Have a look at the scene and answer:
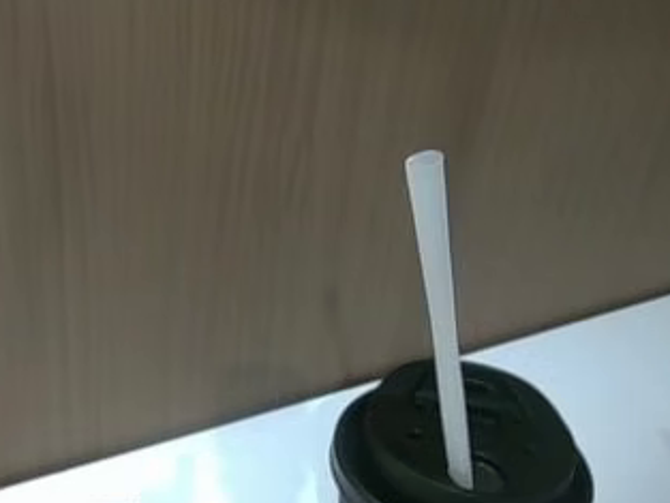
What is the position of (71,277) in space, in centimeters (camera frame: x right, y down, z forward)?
(-10.8, 1.1, 34.3)

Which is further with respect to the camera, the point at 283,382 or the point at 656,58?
the point at 656,58

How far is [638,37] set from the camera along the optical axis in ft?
1.629

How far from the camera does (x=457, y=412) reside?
25.3cm

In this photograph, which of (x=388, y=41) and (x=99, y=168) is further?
(x=388, y=41)

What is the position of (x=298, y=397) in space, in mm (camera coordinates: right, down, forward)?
(-20, 81, 460)

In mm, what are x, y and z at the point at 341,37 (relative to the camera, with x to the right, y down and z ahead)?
(2, -90, 374)

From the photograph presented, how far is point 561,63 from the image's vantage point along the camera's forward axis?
467mm

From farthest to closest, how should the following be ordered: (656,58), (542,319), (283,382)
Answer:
1. (542,319)
2. (656,58)
3. (283,382)

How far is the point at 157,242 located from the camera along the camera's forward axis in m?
0.361

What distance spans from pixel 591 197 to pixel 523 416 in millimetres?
285

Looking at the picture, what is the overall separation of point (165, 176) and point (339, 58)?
3.62 inches

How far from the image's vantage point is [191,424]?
0.422 metres

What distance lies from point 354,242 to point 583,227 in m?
0.188

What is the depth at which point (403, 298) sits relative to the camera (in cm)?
47.4

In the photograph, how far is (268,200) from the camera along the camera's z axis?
0.388 meters

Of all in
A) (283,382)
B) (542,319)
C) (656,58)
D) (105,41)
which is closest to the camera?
(105,41)

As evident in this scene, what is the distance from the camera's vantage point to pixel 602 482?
435mm

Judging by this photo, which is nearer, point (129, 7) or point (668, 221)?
point (129, 7)

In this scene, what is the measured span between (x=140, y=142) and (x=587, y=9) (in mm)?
254

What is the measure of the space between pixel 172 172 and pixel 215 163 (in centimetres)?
2.0

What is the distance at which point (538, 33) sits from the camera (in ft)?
1.465

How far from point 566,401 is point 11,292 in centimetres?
32.3
